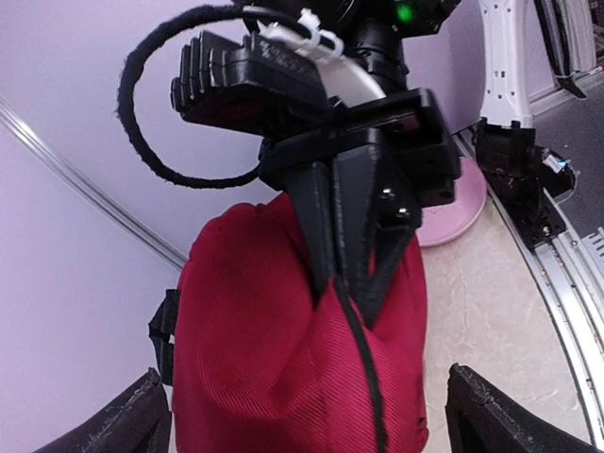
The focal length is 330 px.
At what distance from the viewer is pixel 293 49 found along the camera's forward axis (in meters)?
0.110

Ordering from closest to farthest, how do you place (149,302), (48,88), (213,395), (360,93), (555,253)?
1. (213,395)
2. (360,93)
3. (555,253)
4. (48,88)
5. (149,302)

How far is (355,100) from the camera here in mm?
149

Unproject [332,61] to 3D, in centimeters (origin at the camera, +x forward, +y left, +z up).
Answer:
(12.4, -1.2, 6.7)

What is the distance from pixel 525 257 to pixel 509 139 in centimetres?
17.1

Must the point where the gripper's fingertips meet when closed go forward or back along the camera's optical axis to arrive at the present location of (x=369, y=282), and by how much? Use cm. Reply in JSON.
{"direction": "forward", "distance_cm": 5.2}

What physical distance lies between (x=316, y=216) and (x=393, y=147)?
4.8 cm

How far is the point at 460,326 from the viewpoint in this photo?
404 mm

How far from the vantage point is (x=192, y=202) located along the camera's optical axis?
733 mm

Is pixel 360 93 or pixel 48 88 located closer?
pixel 360 93

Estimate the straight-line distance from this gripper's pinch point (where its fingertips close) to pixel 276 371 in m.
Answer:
0.023

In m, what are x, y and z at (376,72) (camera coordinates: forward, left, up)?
(0.175, -0.042, 0.089)

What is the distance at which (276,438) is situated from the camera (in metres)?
0.096

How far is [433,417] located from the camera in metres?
0.347

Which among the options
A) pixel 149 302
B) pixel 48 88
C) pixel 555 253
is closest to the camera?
pixel 555 253

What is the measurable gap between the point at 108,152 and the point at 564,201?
2.827 ft

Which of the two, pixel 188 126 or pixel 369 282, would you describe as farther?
pixel 188 126

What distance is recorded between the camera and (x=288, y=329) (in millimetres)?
131

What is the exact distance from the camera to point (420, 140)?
145 millimetres

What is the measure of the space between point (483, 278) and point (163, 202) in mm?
670

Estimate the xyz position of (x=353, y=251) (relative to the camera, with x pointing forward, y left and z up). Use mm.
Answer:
(140, -21, -10)

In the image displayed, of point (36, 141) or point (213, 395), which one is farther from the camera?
point (36, 141)

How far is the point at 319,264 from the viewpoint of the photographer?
14.7 cm

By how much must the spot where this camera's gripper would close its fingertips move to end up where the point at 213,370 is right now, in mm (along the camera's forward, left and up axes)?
(22, 35, -4)

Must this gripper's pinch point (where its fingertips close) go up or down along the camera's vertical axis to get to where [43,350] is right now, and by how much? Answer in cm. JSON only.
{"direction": "down", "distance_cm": 17.4}

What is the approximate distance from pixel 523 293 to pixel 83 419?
29.63 inches

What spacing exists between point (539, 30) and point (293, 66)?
0.649m
